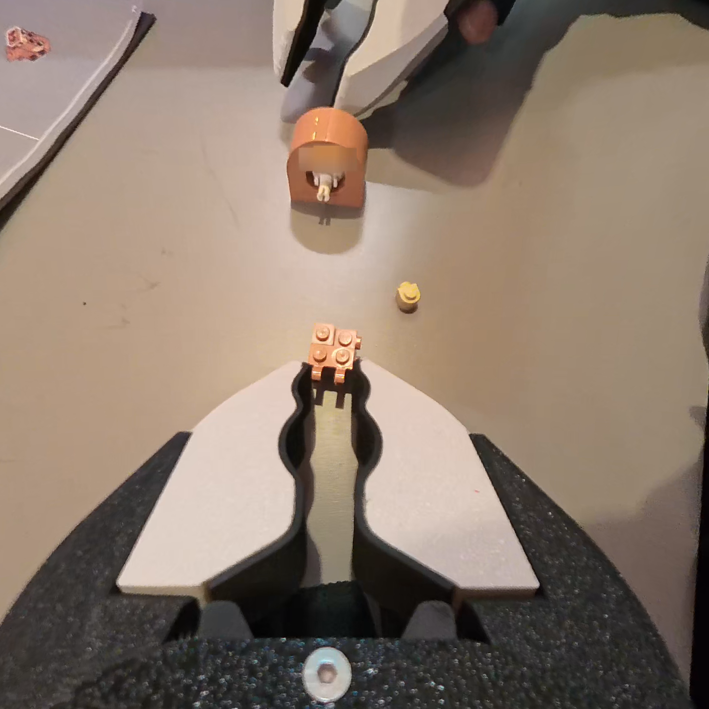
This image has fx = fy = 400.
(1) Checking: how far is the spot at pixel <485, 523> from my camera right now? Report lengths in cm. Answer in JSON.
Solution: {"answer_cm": 7.1}
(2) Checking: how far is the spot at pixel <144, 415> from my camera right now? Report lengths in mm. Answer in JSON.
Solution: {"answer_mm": 145}
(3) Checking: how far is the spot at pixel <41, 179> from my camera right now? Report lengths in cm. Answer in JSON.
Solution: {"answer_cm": 18.4}
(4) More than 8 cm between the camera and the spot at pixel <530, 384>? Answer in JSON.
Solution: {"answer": true}
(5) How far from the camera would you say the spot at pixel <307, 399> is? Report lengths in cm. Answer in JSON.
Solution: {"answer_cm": 12.3}
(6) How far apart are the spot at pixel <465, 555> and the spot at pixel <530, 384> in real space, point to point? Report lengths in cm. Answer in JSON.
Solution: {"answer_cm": 11.0}
